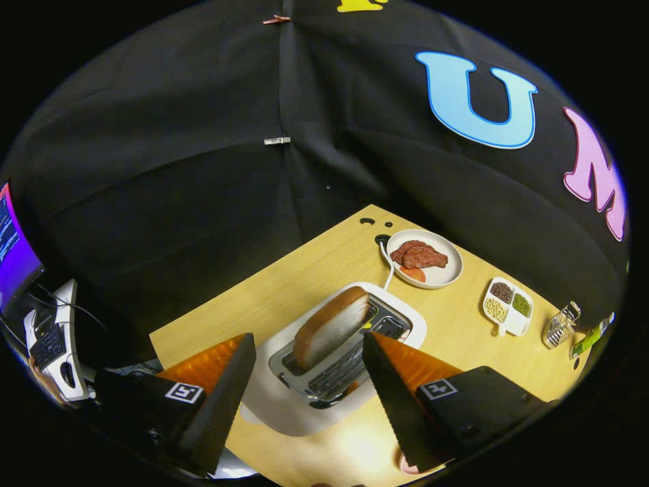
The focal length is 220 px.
Assess if the toaster located at (339, 358) is at a larger distance from the camera than the spot at (208, 278). Format: JSON

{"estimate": false}

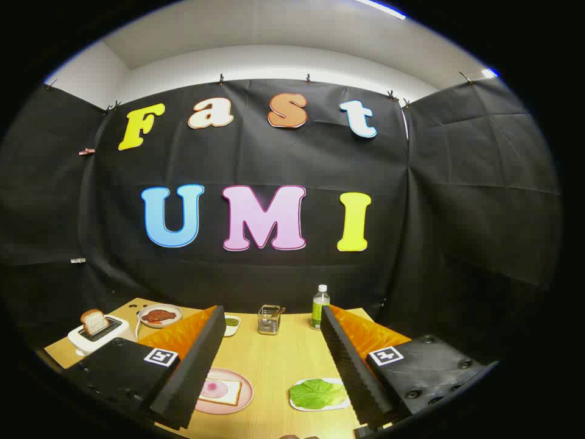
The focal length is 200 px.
Assess if the wooden table located at (278, 360) is at a larger distance from the camera than the spot at (231, 145). Format: JSON

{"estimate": false}

